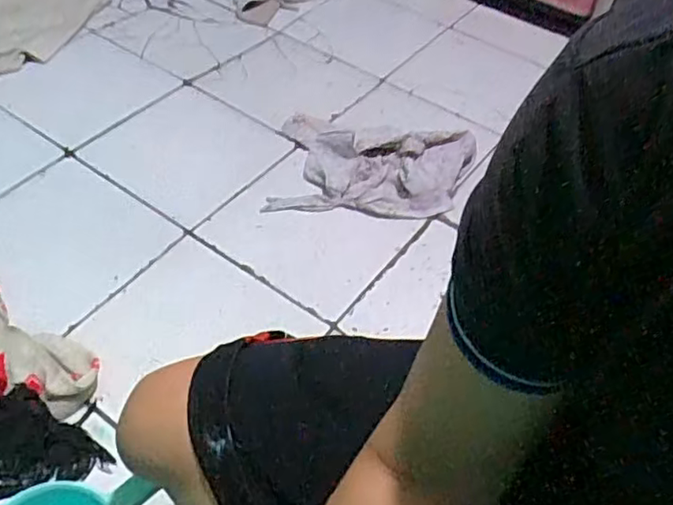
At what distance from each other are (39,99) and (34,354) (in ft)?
2.353

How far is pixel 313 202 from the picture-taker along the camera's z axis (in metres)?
1.114

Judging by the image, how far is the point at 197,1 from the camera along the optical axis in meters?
1.660

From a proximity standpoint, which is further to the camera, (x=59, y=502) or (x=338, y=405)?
(x=59, y=502)

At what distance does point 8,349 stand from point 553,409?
69.9 cm

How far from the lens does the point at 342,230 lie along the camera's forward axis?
106.8cm

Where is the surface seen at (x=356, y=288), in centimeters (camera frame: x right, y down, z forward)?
(3.2, 5.8, 98.9)

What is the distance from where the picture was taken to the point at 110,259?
1.143m

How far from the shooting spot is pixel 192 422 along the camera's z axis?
1.623 feet

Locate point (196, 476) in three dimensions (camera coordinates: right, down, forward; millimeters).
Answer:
(-117, 187, 511)

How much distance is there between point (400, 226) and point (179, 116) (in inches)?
20.26

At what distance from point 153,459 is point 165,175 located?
2.696ft

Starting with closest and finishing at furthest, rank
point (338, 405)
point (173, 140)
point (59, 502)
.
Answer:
point (338, 405) < point (59, 502) < point (173, 140)

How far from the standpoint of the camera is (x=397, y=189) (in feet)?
3.738

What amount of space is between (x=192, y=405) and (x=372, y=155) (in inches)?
30.73

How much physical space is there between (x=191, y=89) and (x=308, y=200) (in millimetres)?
409

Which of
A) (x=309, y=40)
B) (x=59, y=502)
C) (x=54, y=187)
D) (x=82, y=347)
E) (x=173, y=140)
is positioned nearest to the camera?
(x=59, y=502)

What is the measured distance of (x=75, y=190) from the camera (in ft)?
3.672

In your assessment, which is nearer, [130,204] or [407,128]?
[130,204]

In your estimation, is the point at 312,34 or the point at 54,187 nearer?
the point at 54,187

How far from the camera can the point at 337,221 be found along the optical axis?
1084 mm

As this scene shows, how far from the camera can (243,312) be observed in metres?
0.944

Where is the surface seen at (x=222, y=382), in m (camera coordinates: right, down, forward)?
(-0.097, 0.110, 0.520)
